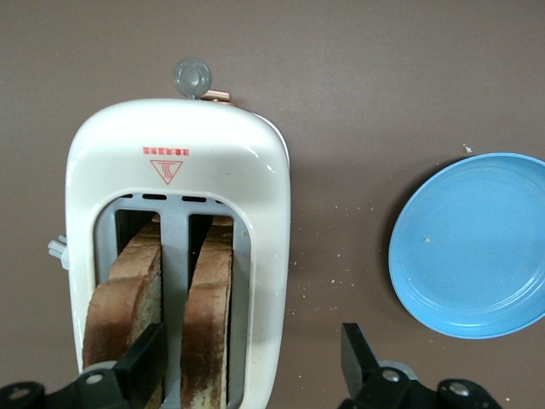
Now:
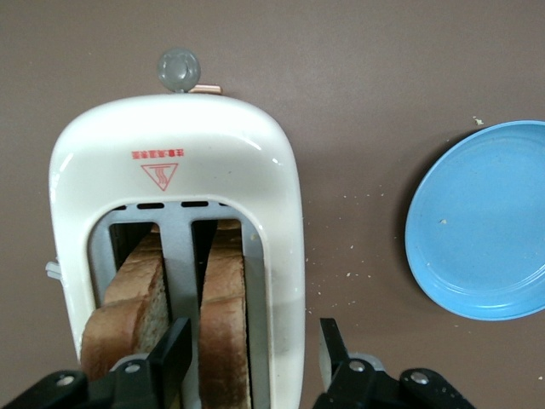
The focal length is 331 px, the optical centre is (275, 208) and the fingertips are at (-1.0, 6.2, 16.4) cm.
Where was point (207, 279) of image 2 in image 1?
[198, 267]
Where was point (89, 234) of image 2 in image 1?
[97, 217]
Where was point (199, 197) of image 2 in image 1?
[199, 193]
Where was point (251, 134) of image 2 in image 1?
[250, 142]
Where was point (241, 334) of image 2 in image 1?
[222, 316]
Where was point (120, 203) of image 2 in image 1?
[128, 191]
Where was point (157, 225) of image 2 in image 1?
[158, 214]
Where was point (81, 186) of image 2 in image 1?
[95, 173]
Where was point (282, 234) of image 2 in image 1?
[269, 234]
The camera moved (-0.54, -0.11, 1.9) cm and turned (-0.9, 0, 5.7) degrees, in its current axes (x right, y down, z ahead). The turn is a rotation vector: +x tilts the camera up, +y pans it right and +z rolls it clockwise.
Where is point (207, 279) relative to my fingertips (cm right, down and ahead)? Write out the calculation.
Same point in image 1: (198, 267)
Lens distortion: small
Without the rotation = (198, 267) rotated by (0.9, 0, -5.7) degrees = (204, 269)
Parallax in y = 269 − 279 = -10 px
Pixels from centre = 269 − 208 = 61 px
Depth = (focal length × move down − pixels from centre × move ahead) ÷ parallax = (331 × (-0.11) − 61 × 1.9) ÷ (-10) = (-36.41 − 115.9) ÷ (-10) = -152.31 ÷ (-10) = 15.2 cm
Right of the camera = (x − centre x) × depth ÷ focal length = (207 − 275) × 15.2 ÷ 331 = -3.1 cm
Down from the camera = (y − centre y) × depth ÷ focal length = (279 − 208) × 15.2 ÷ 331 = 3.3 cm
Offset = (right, down, depth) − fingertips = (-3.1, 3.3, 15.2) − (-1.0, 6.2, 16.4) = (-2.1, -2.9, -1.2) cm
Between the fingers? no
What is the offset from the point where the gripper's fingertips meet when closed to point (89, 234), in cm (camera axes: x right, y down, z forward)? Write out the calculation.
Same point in image 1: (97, 217)
Lens distortion: small
Without the rotation = (97, 217) rotated by (0.9, 0, -5.7) degrees = (99, 229)
Parallax in x = 99 − 89 = 10 px
Pixels from centre = 99 − 275 = -176 px
Depth = (focal length × move right − pixels from centre × move ahead) ÷ parallax = (331 × (-0.54) − (-176) × 1.9) ÷ 10 = (-178.74 − (-334.4)) ÷ 10 = 155.66 ÷ 10 = 15.6 cm
Right of the camera = (x − centre x) × depth ÷ focal length = (89 − 275) × 15.6 ÷ 331 = -8.8 cm
Down from the camera = (y − centre y) × depth ÷ focal length = (234 − 208) × 15.6 ÷ 331 = 1.2 cm
Offset = (right, down, depth) − fingertips = (-8.8, 1.2, 15.6) − (-1.0, 6.2, 16.4) = (-7.8, -5.0, -0.8) cm
Between the fingers? no
